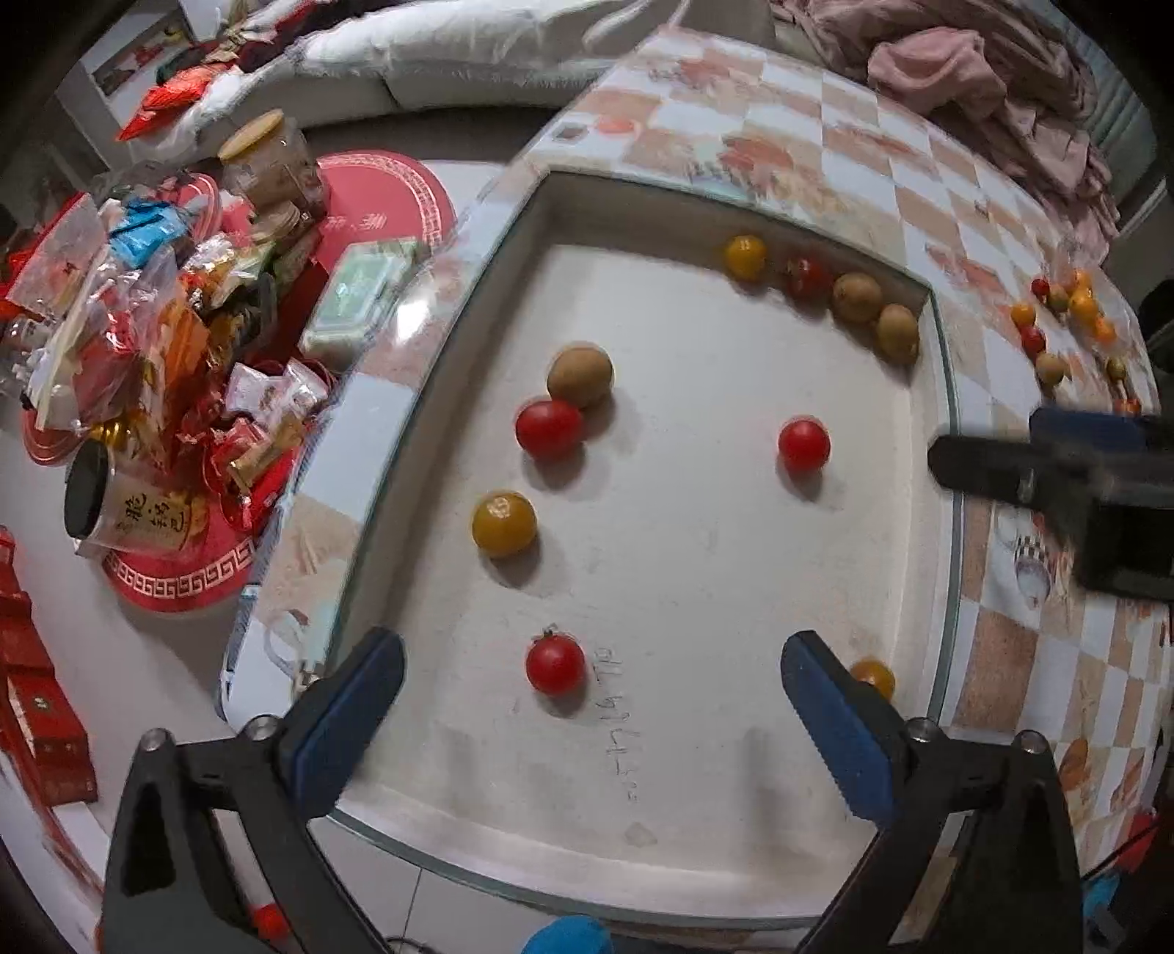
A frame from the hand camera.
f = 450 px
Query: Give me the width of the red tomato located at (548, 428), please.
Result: about 2.4 cm
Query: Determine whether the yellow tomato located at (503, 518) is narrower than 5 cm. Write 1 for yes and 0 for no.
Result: 1
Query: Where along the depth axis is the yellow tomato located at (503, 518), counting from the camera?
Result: about 14.5 cm
